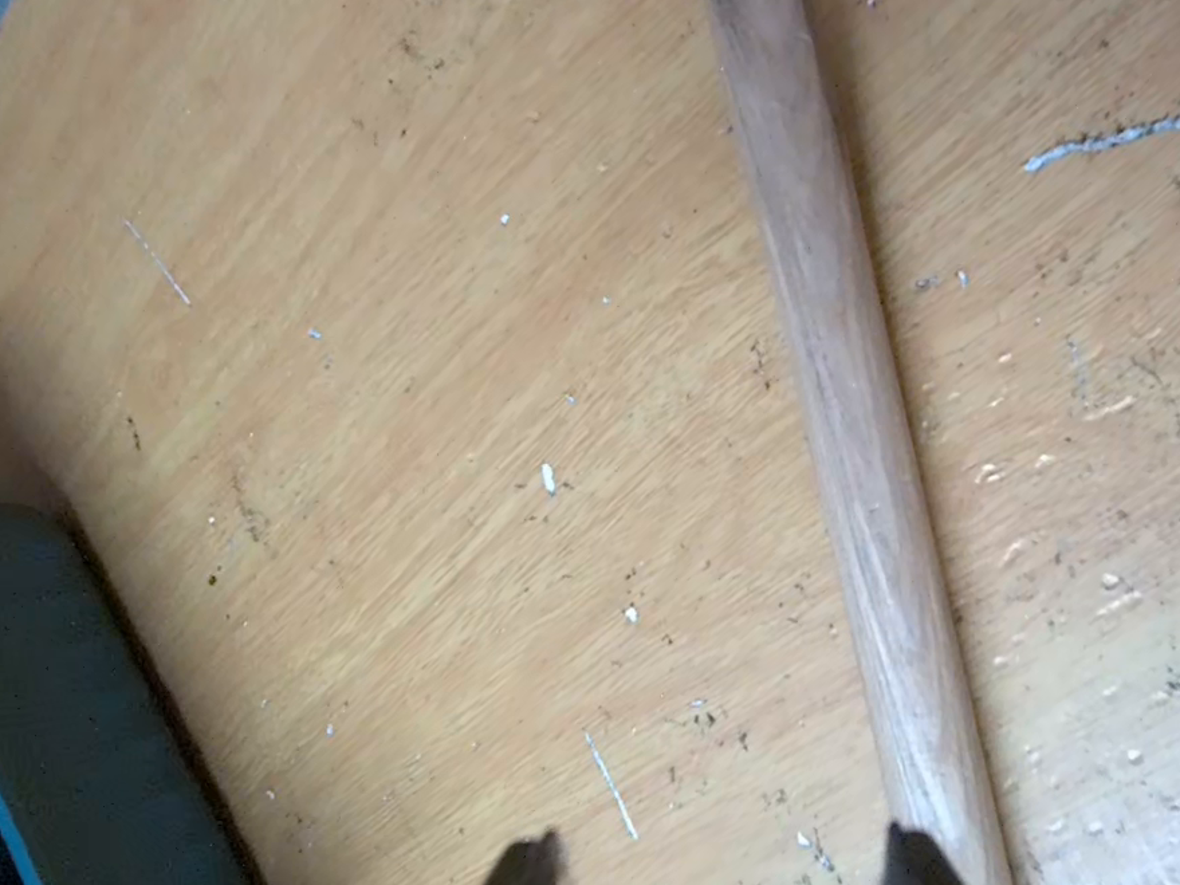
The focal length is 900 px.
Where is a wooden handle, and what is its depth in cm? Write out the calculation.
Position in the image: (924, 779)
Edge pixels: (775, 286), (871, 264)
Size in pixels = sqrt((871 - 775)^2 + (286 - 264)^2) = 98 px
Actual size ≈ 2.2 cm
Depth = focal length * actual size / size in pixels = 900 * 2.2 / 98 = 20.2 cm
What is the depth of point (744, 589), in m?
0.241
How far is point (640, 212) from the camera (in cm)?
24.9
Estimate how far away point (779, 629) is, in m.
0.237
